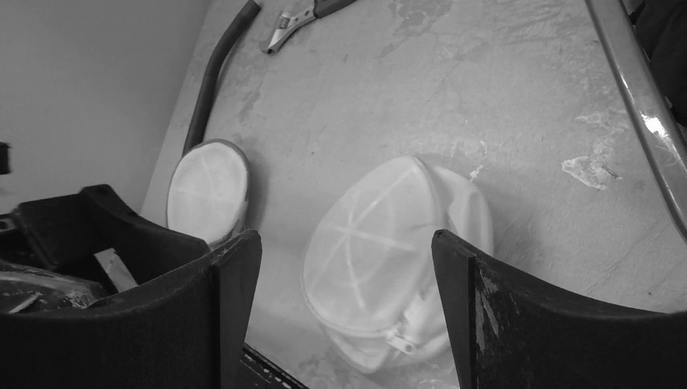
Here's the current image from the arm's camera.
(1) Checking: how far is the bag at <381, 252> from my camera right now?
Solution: 27.2 cm
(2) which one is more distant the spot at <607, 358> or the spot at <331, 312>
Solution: the spot at <331, 312>
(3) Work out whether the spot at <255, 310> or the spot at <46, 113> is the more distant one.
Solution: the spot at <46, 113>
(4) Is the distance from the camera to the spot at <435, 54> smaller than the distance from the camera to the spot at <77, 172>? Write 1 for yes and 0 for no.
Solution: 1
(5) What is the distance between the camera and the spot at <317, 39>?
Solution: 48.4 cm
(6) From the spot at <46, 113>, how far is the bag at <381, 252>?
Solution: 69.2 cm
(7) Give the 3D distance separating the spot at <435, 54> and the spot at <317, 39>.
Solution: 20.2 cm
